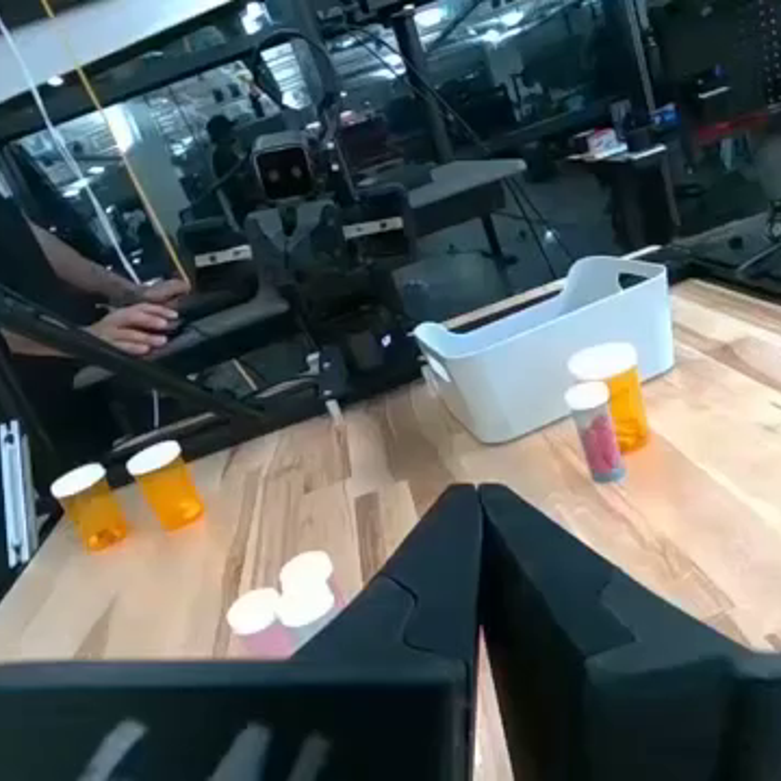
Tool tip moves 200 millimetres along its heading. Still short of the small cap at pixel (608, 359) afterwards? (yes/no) yes
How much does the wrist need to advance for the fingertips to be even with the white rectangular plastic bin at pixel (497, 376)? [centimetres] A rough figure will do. It's 40 centimetres.
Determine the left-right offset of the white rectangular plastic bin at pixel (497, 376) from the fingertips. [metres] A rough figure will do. Estimate: 0.05 metres right.
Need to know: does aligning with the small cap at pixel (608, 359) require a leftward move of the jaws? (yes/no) no
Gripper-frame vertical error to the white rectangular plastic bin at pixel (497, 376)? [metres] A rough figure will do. It's 0.12 metres down in the gripper's frame.
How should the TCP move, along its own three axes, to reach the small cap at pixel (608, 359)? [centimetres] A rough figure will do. It's 12 centimetres right, 9 centimetres down and 36 centimetres forward.
